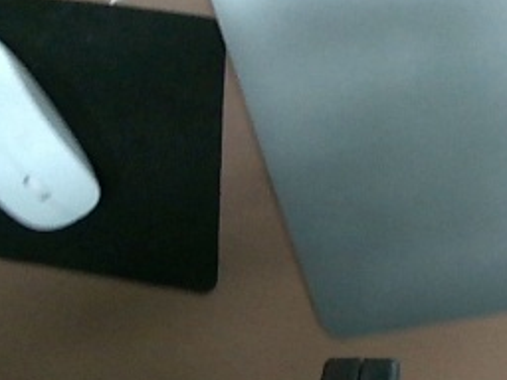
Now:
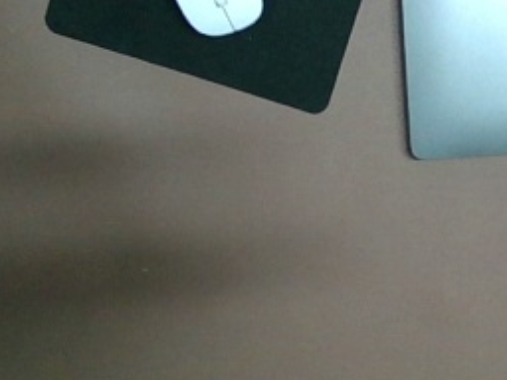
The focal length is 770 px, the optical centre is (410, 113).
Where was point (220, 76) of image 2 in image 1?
[86, 263]
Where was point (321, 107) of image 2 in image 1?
[210, 286]
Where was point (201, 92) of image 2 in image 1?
[66, 286]
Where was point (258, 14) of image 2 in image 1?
[97, 196]
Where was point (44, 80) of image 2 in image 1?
out of view
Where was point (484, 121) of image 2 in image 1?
[409, 283]
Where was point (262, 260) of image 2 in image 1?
out of view
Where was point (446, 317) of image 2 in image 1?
out of view
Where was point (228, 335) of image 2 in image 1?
out of view
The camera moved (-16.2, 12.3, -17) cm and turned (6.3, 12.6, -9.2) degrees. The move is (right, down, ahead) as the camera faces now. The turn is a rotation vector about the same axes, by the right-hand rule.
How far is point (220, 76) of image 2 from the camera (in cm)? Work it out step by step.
In image 1: (86, 263)
Lens distortion: small
Without the rotation = (86, 263) rotated by (-6.3, -12.6, 9.2) degrees = (-182, 302)
Parallax in x = -182 - 220 = -402 px
Pixels from centre = -182 - 410 = -592 px
Depth = (focal length × move right - pixels from centre × move ahead) / parallax = (770 × (-16.2) - (-592) × (-17)) / (-402) = (-12474 - 10064) / (-402) = -22538 / (-402) = 56.1 cm
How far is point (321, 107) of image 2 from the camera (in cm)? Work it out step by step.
In image 1: (210, 286)
Lens distortion: small
Without the rotation = (210, 286) rotated by (-6.3, -12.6, 9.2) degrees = (-31, 345)
Parallax in x = -31 - 321 = -352 px
Pixels from centre = -31 - 410 = -441 px
Depth = (focal length × move right - pixels from centre × move ahead) / parallax = (770 × (-16.2) - (-441) × (-17)) / (-352) = (-12474 - 7497) / (-352) = -19971 / (-352) = 56.7 cm
